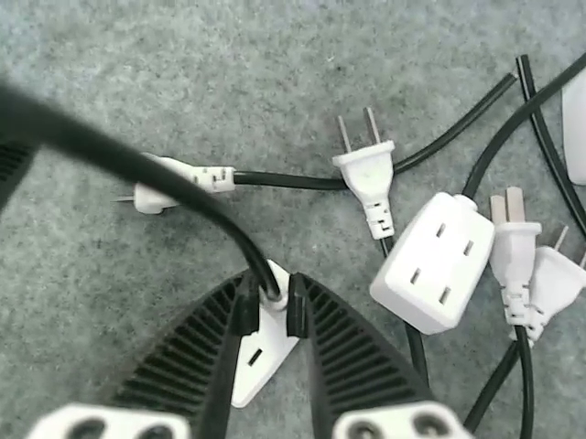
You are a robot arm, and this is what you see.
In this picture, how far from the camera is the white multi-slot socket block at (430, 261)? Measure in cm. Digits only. 15
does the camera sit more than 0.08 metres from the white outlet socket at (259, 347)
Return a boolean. true
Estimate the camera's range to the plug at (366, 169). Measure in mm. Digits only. 157
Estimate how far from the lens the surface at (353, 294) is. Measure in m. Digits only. 0.17
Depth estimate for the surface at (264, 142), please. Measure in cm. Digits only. 17
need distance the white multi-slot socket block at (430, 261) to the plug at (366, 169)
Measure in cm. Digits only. 4
